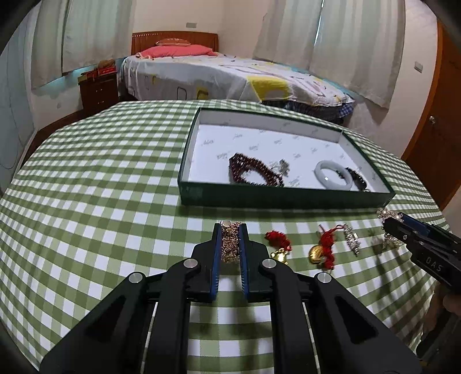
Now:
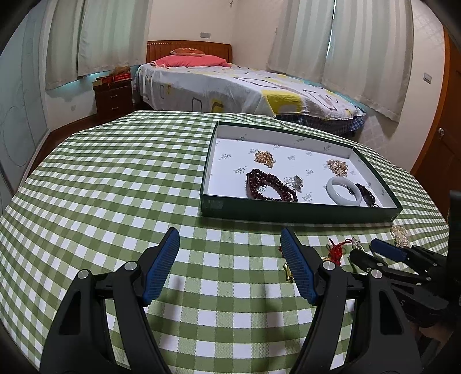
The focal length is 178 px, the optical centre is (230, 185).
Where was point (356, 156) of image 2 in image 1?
[345, 140]
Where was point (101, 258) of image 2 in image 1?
[82, 254]
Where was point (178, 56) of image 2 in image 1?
[164, 46]
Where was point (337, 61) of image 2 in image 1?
[325, 49]
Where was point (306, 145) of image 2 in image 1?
[293, 129]
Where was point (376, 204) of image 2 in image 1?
[367, 189]
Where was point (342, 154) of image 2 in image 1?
[331, 138]
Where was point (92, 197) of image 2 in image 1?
[73, 192]
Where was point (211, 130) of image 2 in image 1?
[193, 116]
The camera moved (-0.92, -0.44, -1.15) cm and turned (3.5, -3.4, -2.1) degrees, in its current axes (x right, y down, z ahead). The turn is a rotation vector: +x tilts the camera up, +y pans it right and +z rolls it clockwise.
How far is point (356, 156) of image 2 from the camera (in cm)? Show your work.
Same point in image 1: (345, 140)
Lens distortion: too large to triangulate
Depth: about 33.5 cm
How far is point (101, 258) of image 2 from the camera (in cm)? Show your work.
Same point in image 1: (82, 254)
Lens distortion: too large to triangulate
Depth: about 13.3 cm
